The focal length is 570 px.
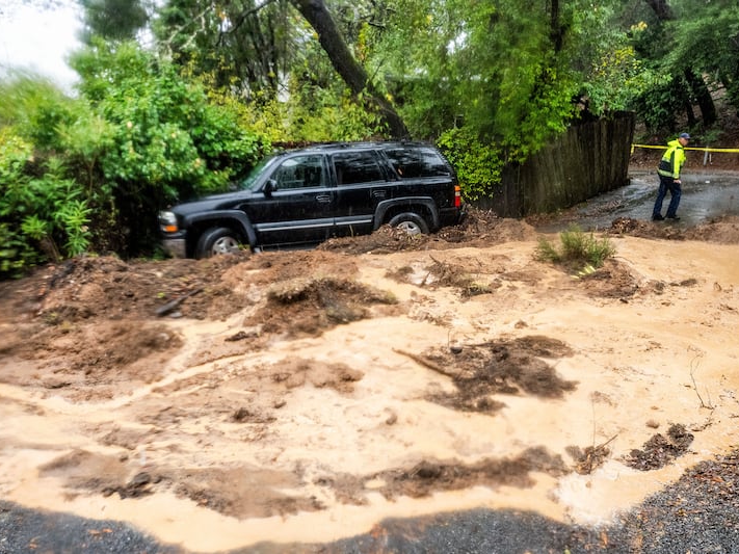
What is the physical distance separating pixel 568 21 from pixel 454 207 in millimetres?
4276

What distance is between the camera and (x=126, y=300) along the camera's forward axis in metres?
6.31

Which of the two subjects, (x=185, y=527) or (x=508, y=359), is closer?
(x=185, y=527)

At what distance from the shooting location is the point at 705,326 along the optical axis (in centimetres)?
608

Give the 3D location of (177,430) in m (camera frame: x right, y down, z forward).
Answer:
(-1.39, 1.11, 4.14)

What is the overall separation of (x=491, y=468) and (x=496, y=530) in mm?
623

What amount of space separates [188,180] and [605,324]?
612 centimetres

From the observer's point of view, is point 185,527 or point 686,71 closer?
point 185,527

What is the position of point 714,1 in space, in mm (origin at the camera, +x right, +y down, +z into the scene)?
(10653, -8502, 17179)

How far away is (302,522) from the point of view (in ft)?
10.7

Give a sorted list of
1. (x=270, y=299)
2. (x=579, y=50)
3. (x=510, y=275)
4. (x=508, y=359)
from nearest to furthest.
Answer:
1. (x=508, y=359)
2. (x=270, y=299)
3. (x=510, y=275)
4. (x=579, y=50)

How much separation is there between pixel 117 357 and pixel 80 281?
1580 millimetres

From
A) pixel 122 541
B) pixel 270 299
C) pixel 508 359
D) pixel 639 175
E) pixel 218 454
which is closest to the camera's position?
pixel 122 541

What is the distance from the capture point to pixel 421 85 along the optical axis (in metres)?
11.8

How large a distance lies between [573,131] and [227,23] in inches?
356

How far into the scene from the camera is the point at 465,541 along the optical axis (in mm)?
3108

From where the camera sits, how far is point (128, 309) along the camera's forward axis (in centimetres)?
619

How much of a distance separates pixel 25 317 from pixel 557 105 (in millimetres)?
9176

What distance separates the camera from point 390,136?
499 inches

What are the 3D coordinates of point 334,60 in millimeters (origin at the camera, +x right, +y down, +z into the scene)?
(-803, -4947, 13017)

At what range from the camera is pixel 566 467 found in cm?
377

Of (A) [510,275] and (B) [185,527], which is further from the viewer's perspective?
(A) [510,275]

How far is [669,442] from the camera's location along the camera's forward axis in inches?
158
